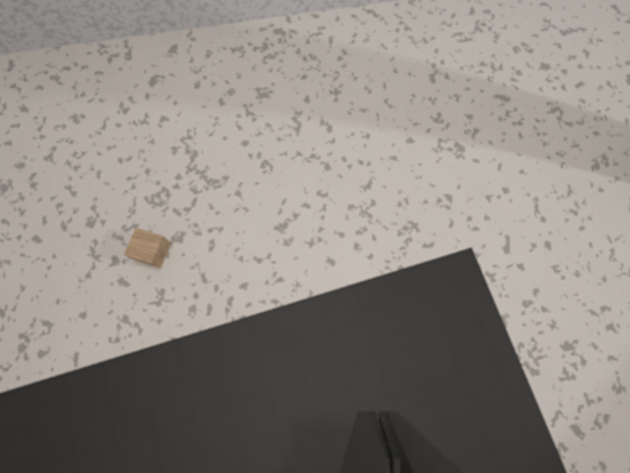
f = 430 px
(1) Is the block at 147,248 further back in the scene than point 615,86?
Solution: no
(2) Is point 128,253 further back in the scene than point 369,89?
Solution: no
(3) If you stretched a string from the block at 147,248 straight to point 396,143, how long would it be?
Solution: 25.8 cm
